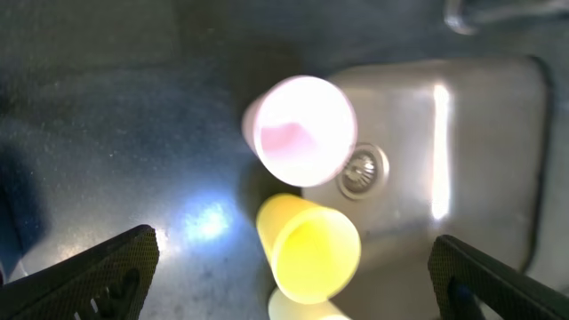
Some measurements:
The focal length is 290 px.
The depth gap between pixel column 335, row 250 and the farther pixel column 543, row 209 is 264 mm.
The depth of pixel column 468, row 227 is 437 mm.
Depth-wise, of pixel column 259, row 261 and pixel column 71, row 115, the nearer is pixel column 71, row 115.
